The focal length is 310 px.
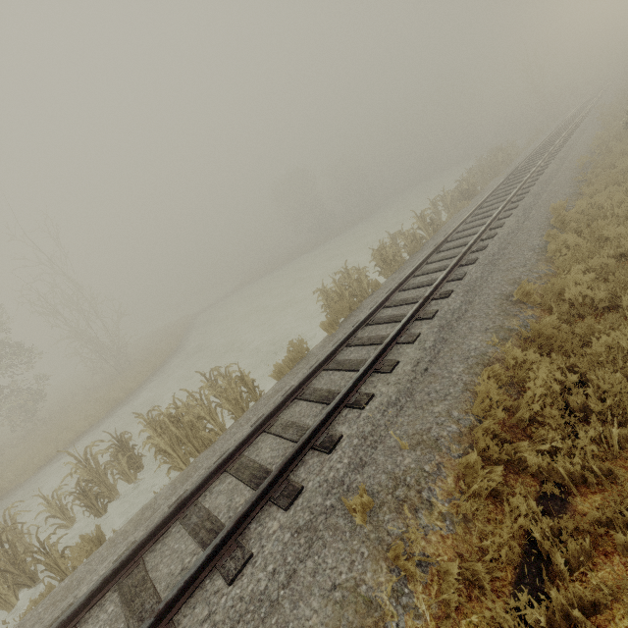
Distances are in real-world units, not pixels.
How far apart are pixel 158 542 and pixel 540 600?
511 cm

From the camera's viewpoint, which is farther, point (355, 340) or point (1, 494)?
point (1, 494)

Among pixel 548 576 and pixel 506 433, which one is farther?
pixel 506 433

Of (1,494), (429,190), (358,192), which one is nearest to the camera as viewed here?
(1,494)

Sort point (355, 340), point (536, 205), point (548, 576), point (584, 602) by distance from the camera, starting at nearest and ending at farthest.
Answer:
point (584, 602)
point (548, 576)
point (355, 340)
point (536, 205)

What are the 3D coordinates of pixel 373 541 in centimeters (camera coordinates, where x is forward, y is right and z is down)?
(352, 67, 255)

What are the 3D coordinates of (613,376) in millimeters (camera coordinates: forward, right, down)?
(3986, 3806, 791)

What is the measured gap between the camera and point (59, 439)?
53.0 feet

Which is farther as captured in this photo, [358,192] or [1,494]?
[358,192]

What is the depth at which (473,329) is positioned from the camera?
6.33 meters

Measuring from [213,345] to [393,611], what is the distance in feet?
62.2

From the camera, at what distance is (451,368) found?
5543 millimetres

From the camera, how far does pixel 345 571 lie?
11.1 feet

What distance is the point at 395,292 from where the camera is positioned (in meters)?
9.73

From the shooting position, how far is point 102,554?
5633mm

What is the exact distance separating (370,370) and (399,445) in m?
1.96

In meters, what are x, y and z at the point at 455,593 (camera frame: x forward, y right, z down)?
(2.92, 1.32, 2.59)

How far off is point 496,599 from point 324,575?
1.67 m

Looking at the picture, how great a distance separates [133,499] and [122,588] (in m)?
4.62

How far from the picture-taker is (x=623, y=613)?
99.0 inches

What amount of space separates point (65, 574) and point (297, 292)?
18779 mm

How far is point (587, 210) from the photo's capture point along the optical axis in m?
8.89
